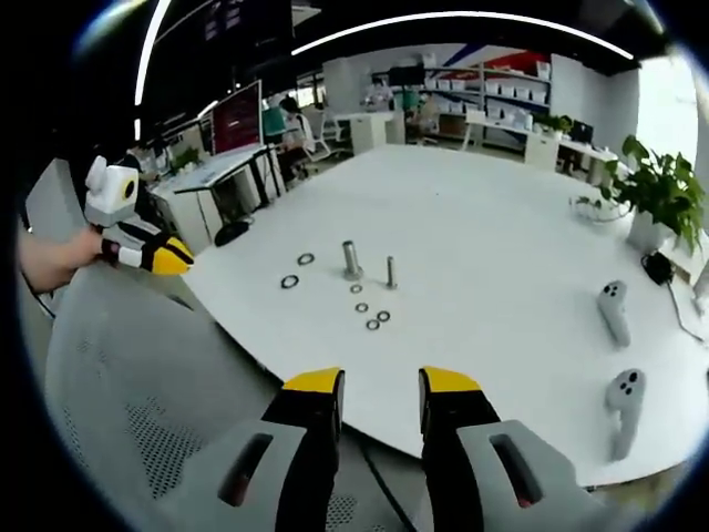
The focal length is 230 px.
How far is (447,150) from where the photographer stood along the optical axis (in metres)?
1.017

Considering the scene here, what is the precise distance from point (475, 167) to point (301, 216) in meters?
0.667

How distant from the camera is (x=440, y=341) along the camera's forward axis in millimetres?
283

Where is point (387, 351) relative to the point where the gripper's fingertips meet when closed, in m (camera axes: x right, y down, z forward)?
(0.009, 0.052, 0.155)

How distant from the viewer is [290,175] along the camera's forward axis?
2564 mm

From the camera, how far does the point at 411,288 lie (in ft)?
1.183

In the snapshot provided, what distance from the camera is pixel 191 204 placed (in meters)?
1.627

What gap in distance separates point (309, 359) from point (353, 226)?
323mm

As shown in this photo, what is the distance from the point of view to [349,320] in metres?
0.327

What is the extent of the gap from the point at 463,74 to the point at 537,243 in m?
5.268

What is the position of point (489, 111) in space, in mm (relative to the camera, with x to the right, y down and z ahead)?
(2464, -3234, 3644)

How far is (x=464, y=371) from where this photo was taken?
246mm

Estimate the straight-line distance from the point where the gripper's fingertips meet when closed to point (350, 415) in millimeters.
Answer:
148

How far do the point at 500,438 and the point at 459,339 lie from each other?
9.70 inches

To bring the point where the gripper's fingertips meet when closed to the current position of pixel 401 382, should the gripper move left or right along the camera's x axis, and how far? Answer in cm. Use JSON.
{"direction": "right", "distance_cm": 2.4}

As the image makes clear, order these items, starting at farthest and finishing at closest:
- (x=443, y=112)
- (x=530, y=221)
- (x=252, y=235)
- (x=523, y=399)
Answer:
(x=443, y=112) → (x=252, y=235) → (x=530, y=221) → (x=523, y=399)

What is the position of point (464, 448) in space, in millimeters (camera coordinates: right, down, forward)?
(27, 52, 48)

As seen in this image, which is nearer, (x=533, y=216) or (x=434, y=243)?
(x=434, y=243)

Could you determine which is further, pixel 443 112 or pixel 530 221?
pixel 443 112

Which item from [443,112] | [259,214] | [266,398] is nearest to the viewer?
[266,398]

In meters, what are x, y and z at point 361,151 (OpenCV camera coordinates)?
(-0.142, -1.792, 3.344)

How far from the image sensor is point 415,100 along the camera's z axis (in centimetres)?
324.7

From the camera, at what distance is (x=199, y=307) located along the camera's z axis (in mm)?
380

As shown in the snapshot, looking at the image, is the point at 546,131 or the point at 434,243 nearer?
the point at 434,243

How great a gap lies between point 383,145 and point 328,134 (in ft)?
10.111

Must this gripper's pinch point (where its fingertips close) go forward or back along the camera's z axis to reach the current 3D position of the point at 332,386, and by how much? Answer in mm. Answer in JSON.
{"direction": "back", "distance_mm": 40}

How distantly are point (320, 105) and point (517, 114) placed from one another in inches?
181.50
